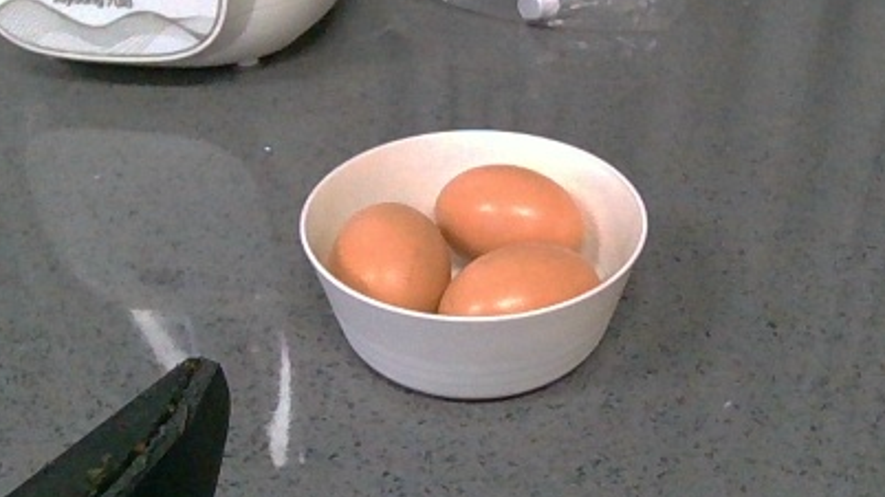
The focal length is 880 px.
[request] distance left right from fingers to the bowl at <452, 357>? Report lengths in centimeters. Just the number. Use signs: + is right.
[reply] -2.1
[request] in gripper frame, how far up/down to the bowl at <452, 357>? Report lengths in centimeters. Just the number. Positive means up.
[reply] -11.0
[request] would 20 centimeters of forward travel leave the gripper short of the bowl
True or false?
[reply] false
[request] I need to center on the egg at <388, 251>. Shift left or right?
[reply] left
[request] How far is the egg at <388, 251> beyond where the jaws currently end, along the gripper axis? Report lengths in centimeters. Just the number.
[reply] 16.7
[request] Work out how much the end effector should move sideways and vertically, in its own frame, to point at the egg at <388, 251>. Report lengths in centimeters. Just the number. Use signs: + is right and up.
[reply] (-4.4, -9.6)
